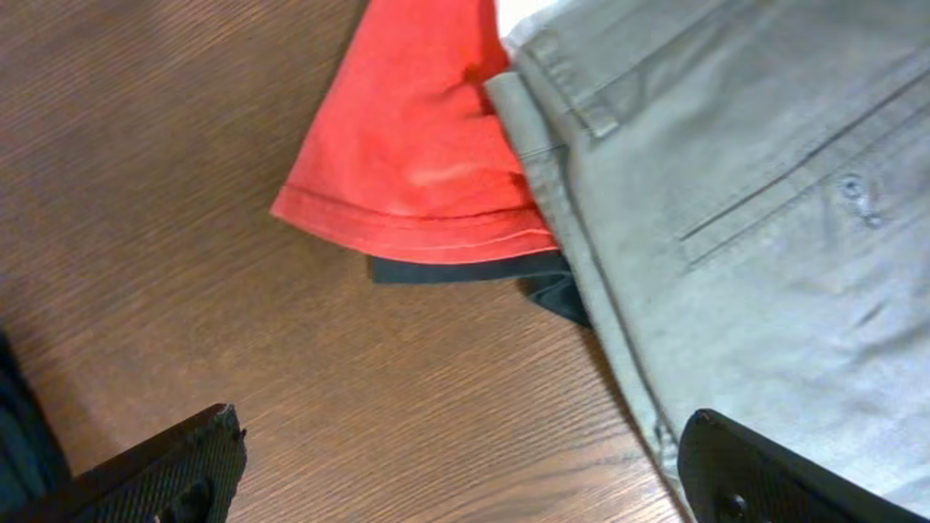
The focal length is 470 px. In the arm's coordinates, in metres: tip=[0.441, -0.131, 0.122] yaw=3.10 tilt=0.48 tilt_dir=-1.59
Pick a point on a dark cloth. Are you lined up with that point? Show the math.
Dark cloth: at (541, 269)
Where the gripper would land: (465, 346)
Gap right in the picture ≈ 0.035 m
Gap up in the picture ≈ 0.036 m
Picture right, in the arm's axes = (cos(yaw), sin(yaw)) = (cos(3.10), sin(3.10)) = (-0.999, 0.042)
Picture up, in the arm's axes = (-sin(yaw), cos(yaw)) = (-0.042, -0.999)
Move = gap right × picture right + gap up × picture up = 0.035 × (-0.999, 0.042) + 0.036 × (-0.042, -0.999) = (-0.036, -0.034) m
Target = tip + move = (0.441, -0.131) + (-0.036, -0.034) = (0.405, -0.165) m
Length of the move = √((-0.036)² + (-0.034)²) = 0.050 m
Lined up (within 0.02 m)? 0.050 ≥ 0.02, so no
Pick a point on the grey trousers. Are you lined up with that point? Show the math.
Grey trousers: at (715, 118)
Where the gripper would land: (465, 346)
Gap right in the picture ≈ 0.100 m
Gap up in the picture ≈ 0.096 m
Picture right, in the arm's axes = (cos(yaw), sin(yaw)) = (cos(3.10), sin(3.10)) = (-0.999, 0.042)
Picture up, in the arm's axes = (-sin(yaw), cos(yaw)) = (-0.042, -0.999)
Move = gap right × picture right + gap up × picture up = 0.100 × (-0.999, 0.042) + 0.096 × (-0.042, -0.999) = (-0.104, -0.092) m
Target = tip + move = (0.441, -0.131) + (-0.104, -0.092) = (0.337, -0.223) m
Length of the move = √((-0.104)² + (-0.092)²) = 0.139 m
Lined up (within 0.02 m)? 0.139 ≥ 0.02, so no
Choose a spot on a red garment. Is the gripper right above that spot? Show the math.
Red garment: at (404, 188)
Where the gripper would land: (465, 346)
Gap right in the picture ≈ -0.028 m
Gap up in the picture ≈ 0.074 m
Picture right, in the arm's axes = (cos(yaw), sin(yaw)) = (cos(3.10), sin(3.10)) = (-0.999, 0.042)
Picture up, in the arm's axes = (-sin(yaw), cos(yaw)) = (-0.042, -0.999)
Move = gap right × picture right + gap up × picture up = -0.028 × (-0.999, 0.042) + 0.074 × (-0.042, -0.999) = (0.025, -0.075) m
Target = tip + move = (0.441, -0.131) + (0.025, -0.075) = (0.466, -0.206) m
Length of the move = √(0.025² + (-0.075)²) = 0.079 m
Lined up (within 0.02 m)? 0.079 ≥ 0.02, so no
